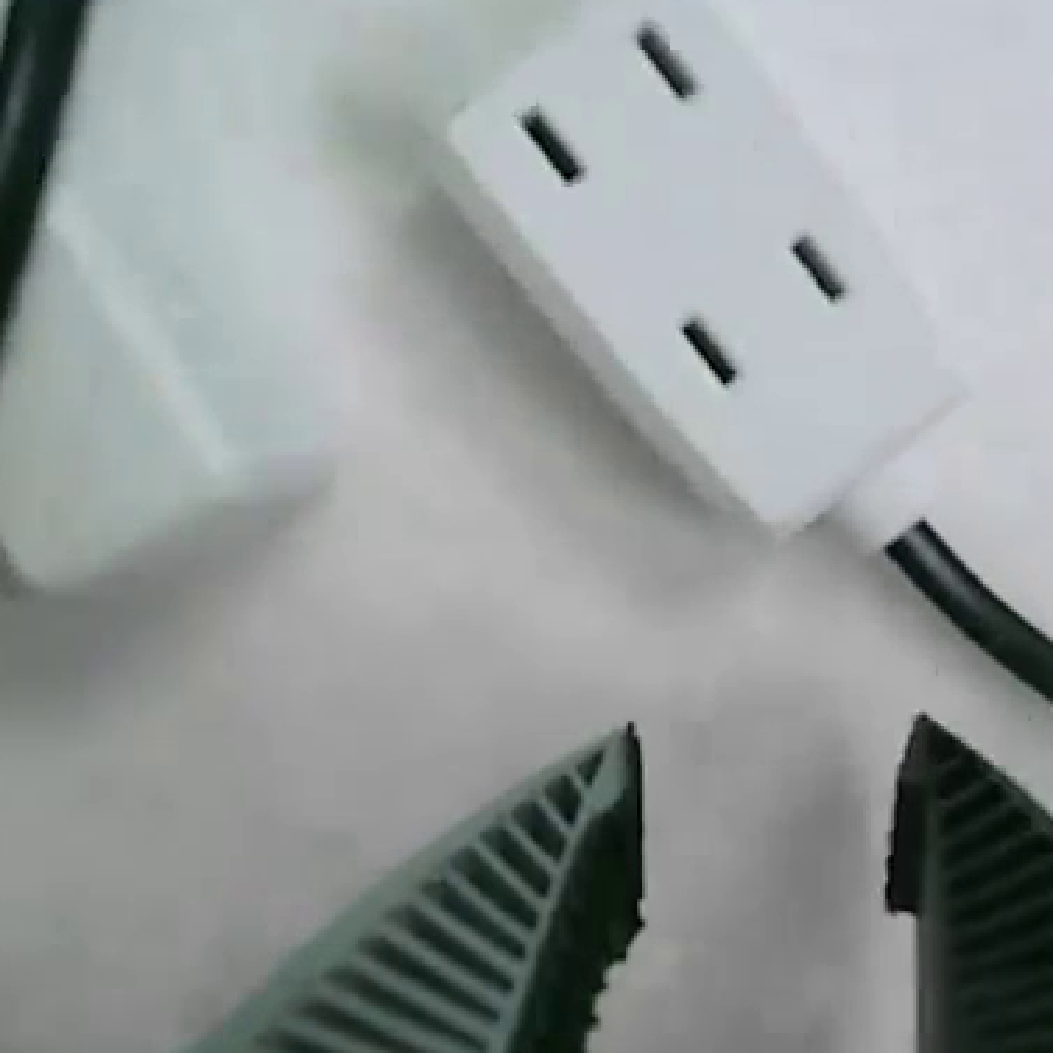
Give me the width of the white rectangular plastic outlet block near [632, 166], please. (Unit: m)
0.028 meters
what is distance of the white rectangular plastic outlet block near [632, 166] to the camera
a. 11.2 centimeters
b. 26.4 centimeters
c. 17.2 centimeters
a
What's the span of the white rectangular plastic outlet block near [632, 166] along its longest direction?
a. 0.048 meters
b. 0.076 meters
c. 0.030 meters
a
